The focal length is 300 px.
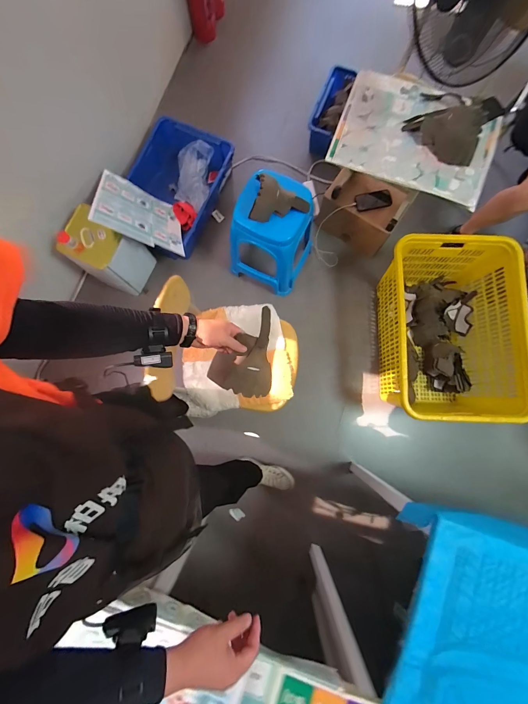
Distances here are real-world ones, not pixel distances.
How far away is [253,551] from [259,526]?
0.102 meters

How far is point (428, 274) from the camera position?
1625 millimetres

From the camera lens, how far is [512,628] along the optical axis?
0.686 meters

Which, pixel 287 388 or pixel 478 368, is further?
pixel 478 368

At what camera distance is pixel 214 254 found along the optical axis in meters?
1.856

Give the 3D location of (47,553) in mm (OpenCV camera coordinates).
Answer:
(-189, 175, 258)

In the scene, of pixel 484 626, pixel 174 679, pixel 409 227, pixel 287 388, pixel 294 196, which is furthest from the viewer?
pixel 409 227

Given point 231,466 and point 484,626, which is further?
point 231,466

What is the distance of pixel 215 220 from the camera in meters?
1.943

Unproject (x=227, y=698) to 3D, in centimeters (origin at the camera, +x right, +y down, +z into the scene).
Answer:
(-8.0, 75.8, 64.9)

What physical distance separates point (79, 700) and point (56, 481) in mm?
325

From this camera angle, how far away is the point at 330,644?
3.588 feet

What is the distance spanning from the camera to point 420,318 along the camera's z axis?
1.559 metres

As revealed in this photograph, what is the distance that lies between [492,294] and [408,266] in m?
0.405

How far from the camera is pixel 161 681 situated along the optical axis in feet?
1.333

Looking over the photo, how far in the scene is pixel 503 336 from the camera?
4.567 ft

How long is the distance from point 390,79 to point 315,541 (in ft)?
6.599

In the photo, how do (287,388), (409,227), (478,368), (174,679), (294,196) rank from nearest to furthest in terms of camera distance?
1. (174,679)
2. (287,388)
3. (294,196)
4. (478,368)
5. (409,227)

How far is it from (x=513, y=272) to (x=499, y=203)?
315 mm

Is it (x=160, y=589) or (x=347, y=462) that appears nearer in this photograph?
(x=160, y=589)

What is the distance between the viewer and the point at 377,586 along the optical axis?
5.390ft

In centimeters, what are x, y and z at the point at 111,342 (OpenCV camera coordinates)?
(-26.8, -1.7, 52.3)

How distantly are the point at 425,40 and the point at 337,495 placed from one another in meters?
1.945
